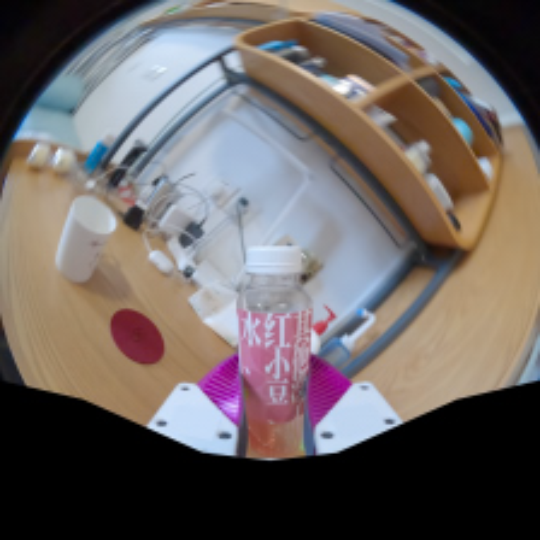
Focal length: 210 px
How far is pixel column 251, row 184 to the dark red round coaster near column 138, row 336? No need to be exact. Say it as you would aloud. nineteen inches
What's the range from the camera to pixel column 317, row 367? No need to be exact. Say it as you would aloud. five inches
Estimate the true distance between pixel column 317, row 367 and pixel column 283, row 198. No need to be exact. Say it as you would aloud. twenty-one inches
Work out how far the dark red round coaster near column 138, row 336 is from the camera's viewpoint. No need to be exact. Say it as you would aloud. nine inches
Seen from the camera, which is farther off, pixel column 251, row 184 or pixel column 432, row 355? pixel column 251, row 184
